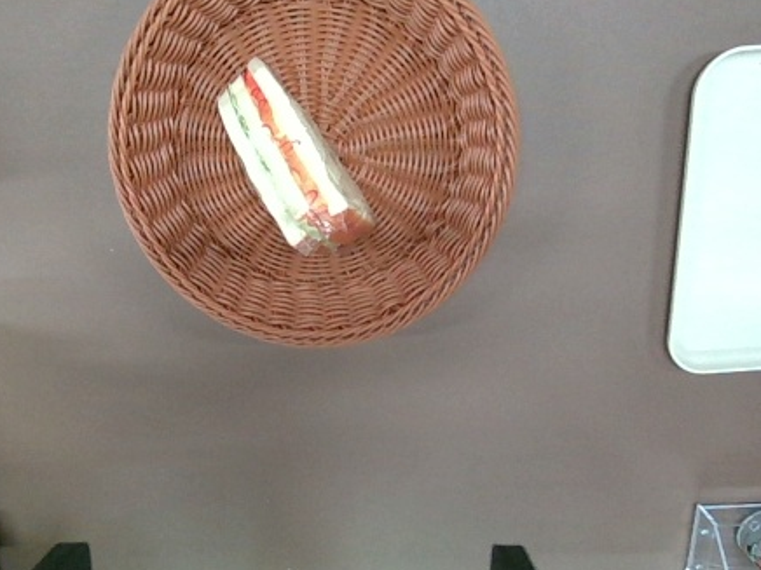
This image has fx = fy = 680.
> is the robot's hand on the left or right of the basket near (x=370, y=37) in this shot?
left
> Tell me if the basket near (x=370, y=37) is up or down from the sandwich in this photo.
up
